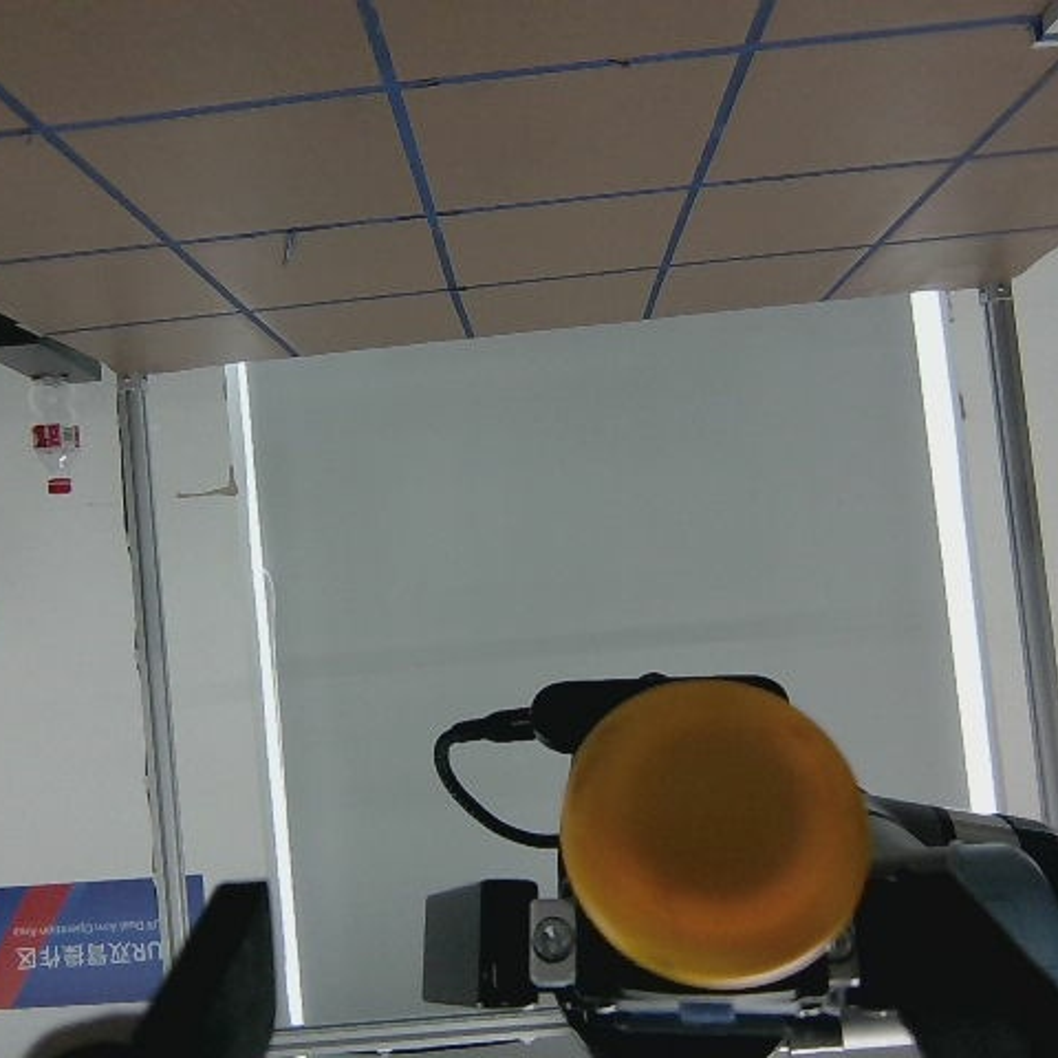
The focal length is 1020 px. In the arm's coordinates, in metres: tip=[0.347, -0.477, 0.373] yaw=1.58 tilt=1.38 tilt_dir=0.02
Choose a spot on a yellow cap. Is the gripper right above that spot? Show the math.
Yellow cap: pixel (715, 832)
Where the gripper would land: above the image
Gap right in the image: about 0.016 m
Gap up in the image: about 0.031 m, after correcting for the viewing angle (in raw pixels, the point is below the landing spot)
Image right, in the arm's axes = (cos(yaw), sin(yaw)) = (cos(1.58), sin(1.58)) = (-0.009, 1.000)
Image up, in the arm's axes = (-sin(yaw), cos(yaw)) = (-1.000, -0.009)
Move = gap right * image right + gap up * image up = 0.016 * (-0.009, 1.000) + 0.031 * (-1.000, -0.009) = (-0.031, 0.016) m
Goal = tip + move = (0.347, -0.477) + (-0.031, 0.016) = (0.316, -0.461) m
Distance to move = sqrt((-0.031)^2 + 0.016^2) = 0.035 m
Lined up (within 0.02 m)? 0.035 >= 0.02, so no
